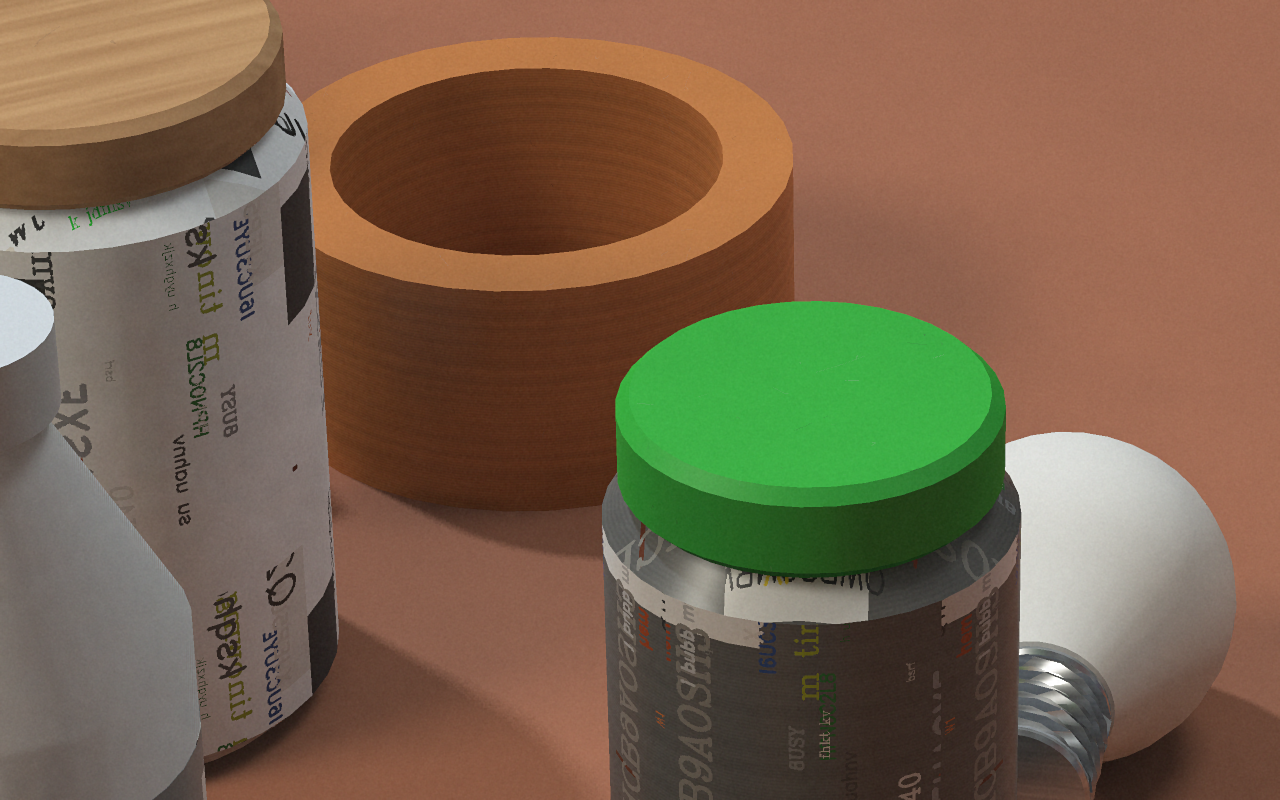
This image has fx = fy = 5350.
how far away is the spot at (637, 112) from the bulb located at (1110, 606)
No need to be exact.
Approximately 204 millimetres.
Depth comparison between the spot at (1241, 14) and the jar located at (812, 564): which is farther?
The spot at (1241, 14).
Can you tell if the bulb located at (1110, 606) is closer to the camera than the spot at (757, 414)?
No.
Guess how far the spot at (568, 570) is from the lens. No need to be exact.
Approximately 995 millimetres.
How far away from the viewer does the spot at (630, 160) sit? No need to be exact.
Approximately 1070 millimetres.
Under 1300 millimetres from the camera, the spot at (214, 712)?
Yes.
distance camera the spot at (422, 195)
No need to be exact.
Approximately 1072 millimetres.
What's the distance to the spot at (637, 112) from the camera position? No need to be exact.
Approximately 1063 millimetres.
